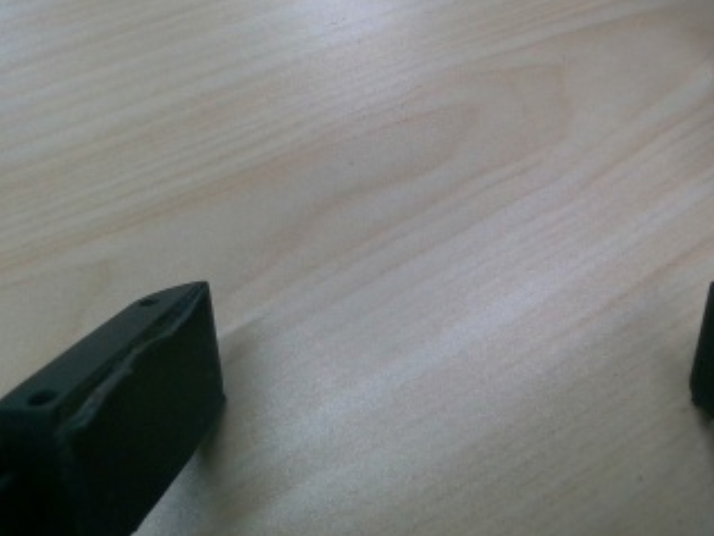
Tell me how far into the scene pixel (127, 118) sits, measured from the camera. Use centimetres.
Roughly 13.6 cm

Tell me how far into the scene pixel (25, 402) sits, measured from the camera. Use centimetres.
Roughly 5.5 cm

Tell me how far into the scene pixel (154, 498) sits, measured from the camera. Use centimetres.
Roughly 6.9 cm

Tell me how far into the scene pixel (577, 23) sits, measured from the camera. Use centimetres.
Roughly 14.0 cm

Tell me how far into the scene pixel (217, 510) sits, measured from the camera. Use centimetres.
Roughly 9.1 cm

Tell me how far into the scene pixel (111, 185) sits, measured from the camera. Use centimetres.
Roughly 12.7 cm

